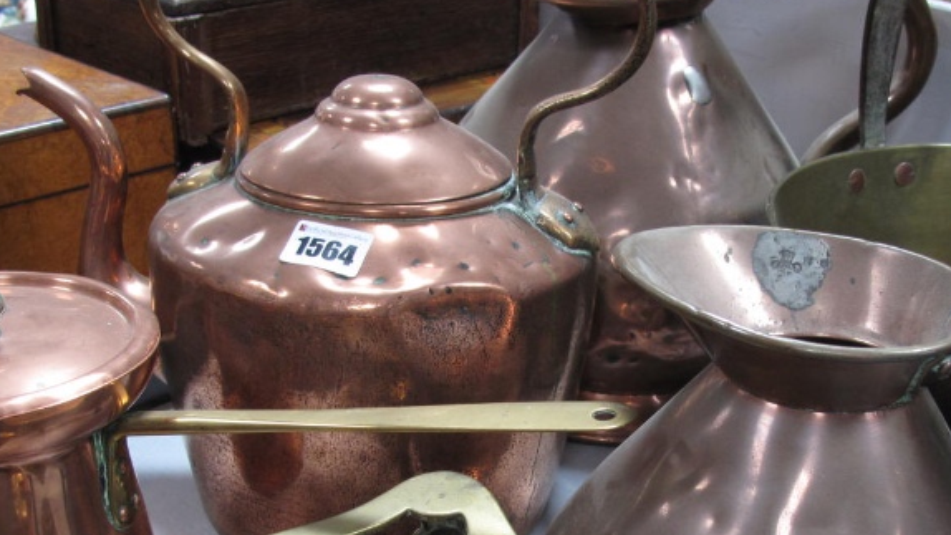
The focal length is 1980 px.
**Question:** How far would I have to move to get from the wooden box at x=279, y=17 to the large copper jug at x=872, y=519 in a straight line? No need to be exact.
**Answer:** 28 inches

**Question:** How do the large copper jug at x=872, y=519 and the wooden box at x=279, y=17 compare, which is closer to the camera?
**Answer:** the large copper jug

